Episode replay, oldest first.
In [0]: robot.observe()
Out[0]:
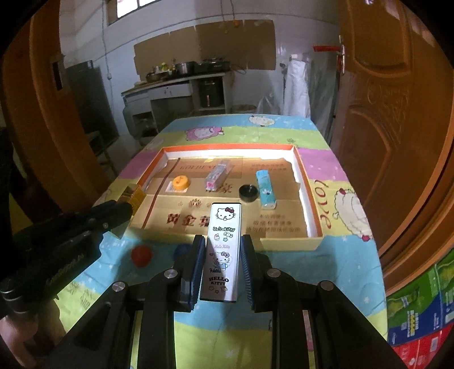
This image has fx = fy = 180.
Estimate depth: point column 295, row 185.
Around 0.293 metres.
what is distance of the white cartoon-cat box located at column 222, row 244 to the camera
Around 0.123 metres.
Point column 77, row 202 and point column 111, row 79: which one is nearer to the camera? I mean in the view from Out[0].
Point column 77, row 202.
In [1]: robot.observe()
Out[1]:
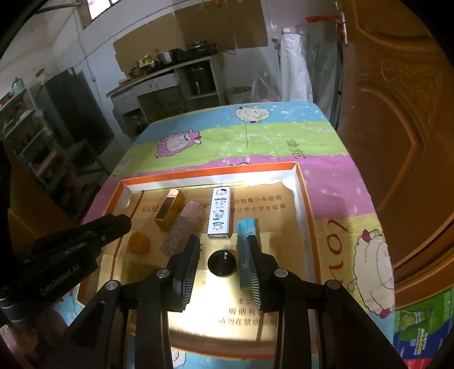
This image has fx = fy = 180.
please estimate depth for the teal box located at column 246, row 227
Around 0.195 metres.
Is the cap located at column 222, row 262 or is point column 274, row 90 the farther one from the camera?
Point column 274, row 90.
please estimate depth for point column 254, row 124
Around 0.372 metres.
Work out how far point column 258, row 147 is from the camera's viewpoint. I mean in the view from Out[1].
Around 0.312 metres.
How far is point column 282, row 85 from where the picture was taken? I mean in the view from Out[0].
Around 1.678 metres.
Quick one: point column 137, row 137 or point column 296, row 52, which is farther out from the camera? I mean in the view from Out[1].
Point column 137, row 137.
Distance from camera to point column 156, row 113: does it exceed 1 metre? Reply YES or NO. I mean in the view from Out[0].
YES.
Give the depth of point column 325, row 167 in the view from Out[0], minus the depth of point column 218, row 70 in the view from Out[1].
-0.979 metres.
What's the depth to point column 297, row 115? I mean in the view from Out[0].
Around 1.254 metres.
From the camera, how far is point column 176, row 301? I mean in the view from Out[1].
Around 0.067 metres.
